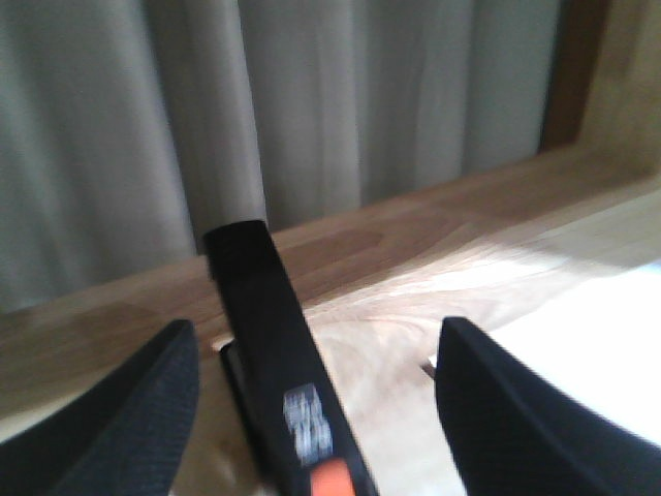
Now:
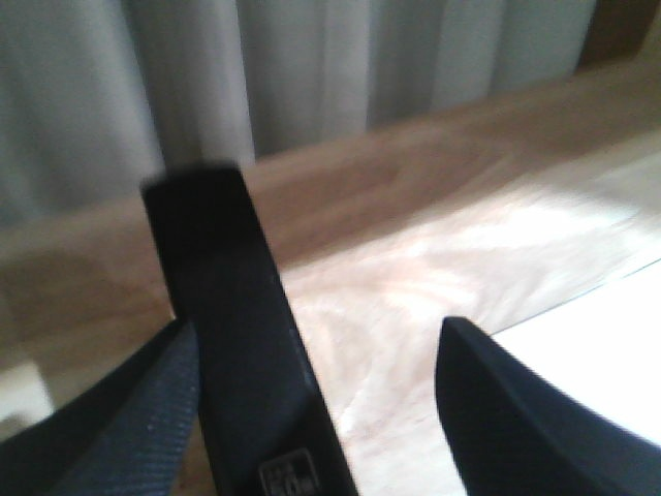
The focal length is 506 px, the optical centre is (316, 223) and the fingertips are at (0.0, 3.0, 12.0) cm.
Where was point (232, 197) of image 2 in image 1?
[261, 242]
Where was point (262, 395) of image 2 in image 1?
[286, 360]
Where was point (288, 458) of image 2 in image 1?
[302, 388]
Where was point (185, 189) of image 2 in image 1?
[229, 236]
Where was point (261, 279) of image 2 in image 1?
[284, 291]
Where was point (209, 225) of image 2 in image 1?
[246, 258]
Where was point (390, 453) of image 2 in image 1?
[378, 431]
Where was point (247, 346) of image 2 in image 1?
[274, 331]
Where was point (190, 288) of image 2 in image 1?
[236, 298]
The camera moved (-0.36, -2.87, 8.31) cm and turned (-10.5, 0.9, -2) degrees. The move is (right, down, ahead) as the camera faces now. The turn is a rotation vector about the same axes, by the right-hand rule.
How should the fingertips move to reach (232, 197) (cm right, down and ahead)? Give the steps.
In image 1: (261, 242)
Lens distortion: small
Without the rotation = (261, 242) rotated by (10.5, -0.9, 2) degrees = (253, 147)
Shift in y = 147 - 197 = -50 px
Pixels from centre = 147 - 223 = -76 px
Depth = (focal length * move down - pixels from centre * move ahead) / shift = (506 * (-2.87) - (-76) * 8.31) / (-50) = (-1452.22 - (-631.56)) / (-50) = -820.66 / (-50) = 16.4 cm
Right of the camera = (x - centre x) * depth / focal length = (232 - 316) * 16.4 / 506 = -2.7 cm
Down from the camera = (y - centre y) * depth / focal length = (197 - 223) * 16.4 / 506 = -0.8 cm
From the fingertips = (right, down, depth) - fingertips = (-2.7, -0.8, 16.4) - (0.0, 3.0, 12.0) = (-2.7, -3.8, 4.4) cm
Between the fingers? no
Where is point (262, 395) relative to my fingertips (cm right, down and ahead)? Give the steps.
In image 1: (286, 360)
Lens distortion: small
Without the rotation = (286, 360) rotated by (10.5, -0.9, 2) degrees = (276, 263)
Shift in y = 263 - 395 = -132 px
Pixels from centre = 263 - 223 = 40 px
Depth = (focal length * move down - pixels from centre * move ahead) / shift = (506 * (-2.87) - 40 * 8.31) / (-132) = (-1452.22 - 332.4) / (-132) = -1784.62 / (-132) = 13.5 cm
Right of the camera = (x - centre x) * depth / focal length = (262 - 316) * 13.5 / 506 = -1.4 cm
Down from the camera = (y - centre y) * depth / focal length = (395 - 223) * 13.5 / 506 = 4.6 cm
From the fingertips = (right, down, depth) - fingertips = (-1.4, 4.6, 13.5) - (0.0, 3.0, 12.0) = (-1.4, 1.6, 1.5) cm
Between the fingers? no
